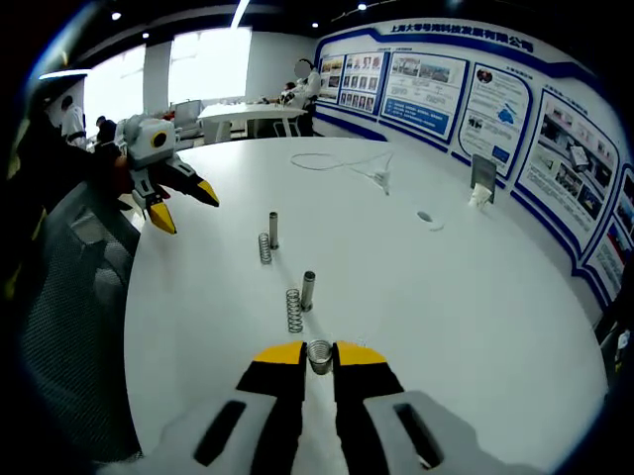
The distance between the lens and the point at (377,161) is 71.7 centimeters.
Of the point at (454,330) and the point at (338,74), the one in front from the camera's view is the point at (454,330).
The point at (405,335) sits 22.0 centimeters from the camera.
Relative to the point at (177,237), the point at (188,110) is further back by 182.3 centimeters.
